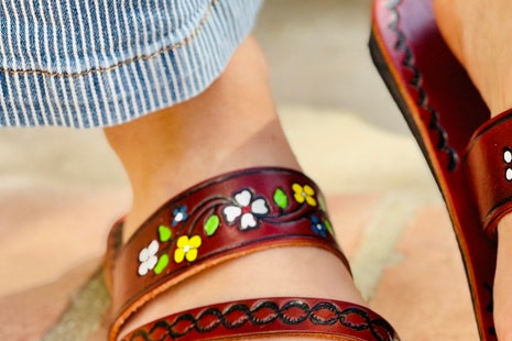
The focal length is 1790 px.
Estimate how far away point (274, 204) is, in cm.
60.8
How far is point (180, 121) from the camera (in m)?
0.622
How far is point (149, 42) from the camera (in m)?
0.574
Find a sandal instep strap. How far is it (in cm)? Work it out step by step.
Pixel: (258, 325)
Edges: (120, 337), (385, 320)
Size in pixels = sqrt((385 - 120)^2 + (337 - 320)^2) = 266 px
Actual size: about 8.7 cm
Depth = focal length * actual size / size in pixels = 1790 * 8.7 / 266 = 58.5 cm
